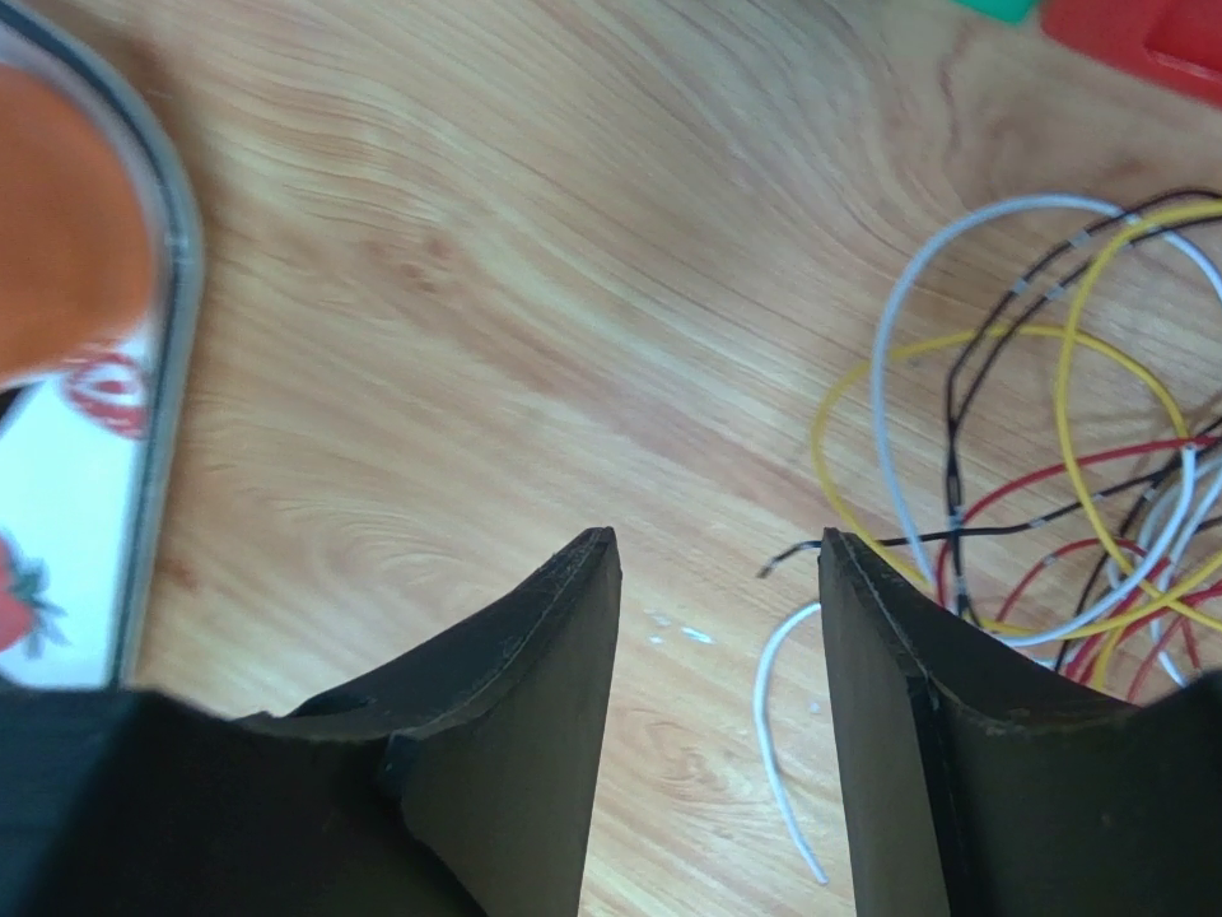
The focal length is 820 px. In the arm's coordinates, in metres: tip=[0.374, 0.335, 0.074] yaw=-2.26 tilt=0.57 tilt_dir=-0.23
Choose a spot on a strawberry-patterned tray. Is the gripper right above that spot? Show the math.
Strawberry-patterned tray: at (36, 526)
Going straight down, the gripper lands at: (783, 441)
Error right in the image ≈ -0.286 m
Error up in the image ≈ -0.062 m
Image right, in the arm's axes = (cos(yaw), sin(yaw)) = (cos(-2.26), sin(-2.26)) = (-0.636, -0.772)
Image up, in the arm's axes = (-sin(yaw), cos(yaw)) = (0.772, -0.636)
Move = error right · image right + error up · image up = -0.286 · (-0.636, -0.772) + (-0.062) · (0.772, -0.636) = (0.134, 0.260) m
Goal = tip + move = (0.374, 0.335) + (0.134, 0.260) = (0.508, 0.595) m
Length of the move = √(0.134² + 0.260²) = 0.292 m
Lined up (within 0.02 m)? 0.292 ≥ 0.02, so no
